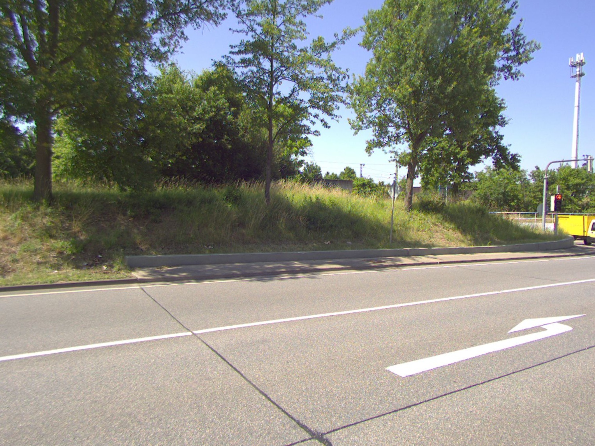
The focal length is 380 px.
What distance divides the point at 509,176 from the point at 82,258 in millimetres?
59586

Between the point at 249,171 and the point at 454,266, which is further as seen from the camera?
the point at 249,171

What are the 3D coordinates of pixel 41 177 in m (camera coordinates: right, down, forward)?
(-8.60, -1.46, 12.72)

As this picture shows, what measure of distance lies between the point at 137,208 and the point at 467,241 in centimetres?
1559

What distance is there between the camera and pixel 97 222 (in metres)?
12.4

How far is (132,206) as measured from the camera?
1374 cm

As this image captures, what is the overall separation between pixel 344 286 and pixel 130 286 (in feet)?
15.4

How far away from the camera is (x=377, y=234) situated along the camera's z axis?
58.1 ft

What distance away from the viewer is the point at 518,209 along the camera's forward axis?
2187 inches

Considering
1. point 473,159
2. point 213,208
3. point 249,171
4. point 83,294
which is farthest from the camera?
point 473,159

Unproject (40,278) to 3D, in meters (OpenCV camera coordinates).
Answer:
(-5.38, 1.13, 7.90)

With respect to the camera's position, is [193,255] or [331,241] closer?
[193,255]

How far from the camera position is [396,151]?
22.0 m

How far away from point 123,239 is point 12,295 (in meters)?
4.98

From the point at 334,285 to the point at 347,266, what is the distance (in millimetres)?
3373

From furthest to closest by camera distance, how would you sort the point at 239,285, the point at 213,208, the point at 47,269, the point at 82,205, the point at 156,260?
1. the point at 213,208
2. the point at 82,205
3. the point at 156,260
4. the point at 47,269
5. the point at 239,285

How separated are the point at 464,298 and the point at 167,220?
402 inches

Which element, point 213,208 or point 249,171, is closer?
point 213,208

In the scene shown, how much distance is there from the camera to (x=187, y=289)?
7.90 metres

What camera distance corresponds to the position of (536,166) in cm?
5518

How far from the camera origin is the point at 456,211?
2389 cm

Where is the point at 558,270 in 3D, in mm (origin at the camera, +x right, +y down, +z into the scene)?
(8603, 1495, 12789)

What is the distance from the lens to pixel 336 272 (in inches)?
429
